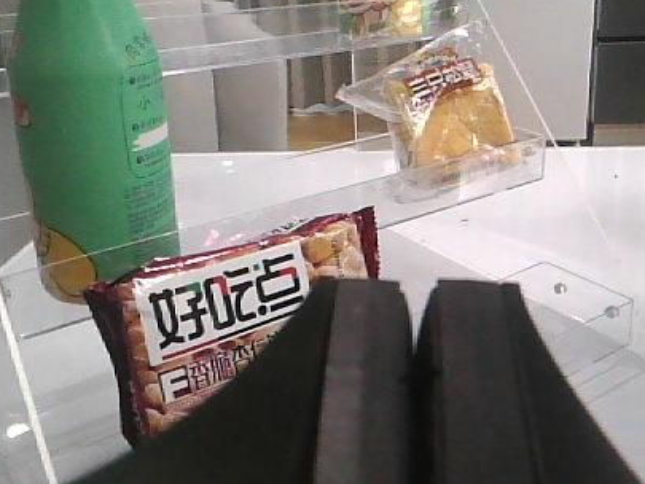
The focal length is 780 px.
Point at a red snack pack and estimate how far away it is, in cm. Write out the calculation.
Position in the image: (182, 320)
Endpoints: (113, 364), (378, 260)
Span in pixels = sqrt((378 - 113)**2 + (364 - 260)**2) = 285 px
Actual span ~ 13.4 cm
Depth = focal length * actual span / span in pixels = 780 * 13.4 / 285 = 36.7 cm
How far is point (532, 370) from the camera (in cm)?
9.2
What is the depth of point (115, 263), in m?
0.359
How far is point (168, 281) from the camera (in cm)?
33.8
